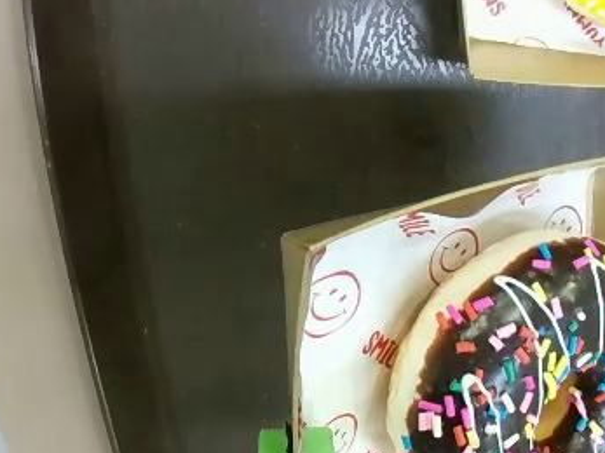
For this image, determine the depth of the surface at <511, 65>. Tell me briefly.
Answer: It's roughly 20.9 cm from the lens.
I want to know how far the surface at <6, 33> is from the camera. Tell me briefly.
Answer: That's 22.1 cm.
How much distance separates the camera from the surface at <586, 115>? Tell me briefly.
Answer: It's 24.7 cm away.
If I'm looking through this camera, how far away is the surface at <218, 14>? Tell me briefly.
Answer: I'd estimate 22.3 cm.
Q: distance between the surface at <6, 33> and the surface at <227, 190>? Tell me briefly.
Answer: I'd say 10.9 cm.
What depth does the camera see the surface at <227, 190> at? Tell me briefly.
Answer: Approximately 24.7 cm.
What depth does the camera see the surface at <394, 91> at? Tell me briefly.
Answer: Estimated at 23.8 cm.
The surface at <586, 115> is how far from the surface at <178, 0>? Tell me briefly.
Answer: Around 17.1 cm, point to point.
